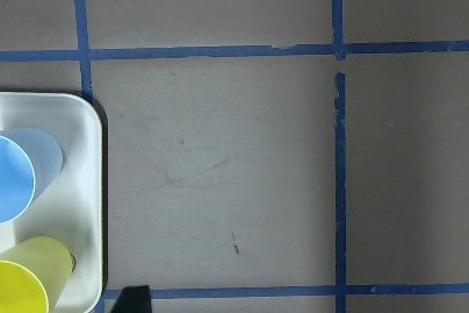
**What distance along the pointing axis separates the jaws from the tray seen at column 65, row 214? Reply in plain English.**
About 0.357m along the axis.

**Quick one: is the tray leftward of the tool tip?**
Yes.

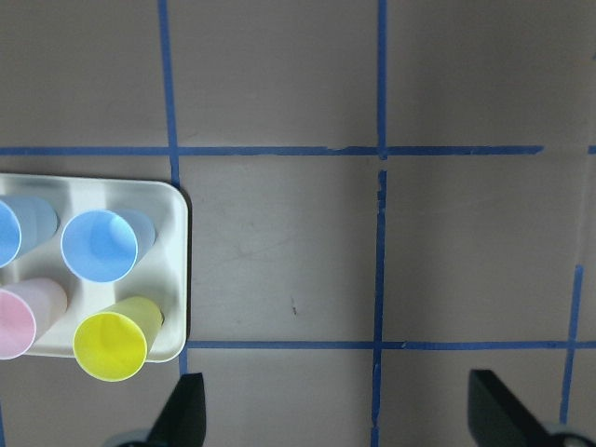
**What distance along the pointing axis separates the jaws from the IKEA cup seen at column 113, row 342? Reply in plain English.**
About 0.323m along the axis.

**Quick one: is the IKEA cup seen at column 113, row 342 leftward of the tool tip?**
Yes.

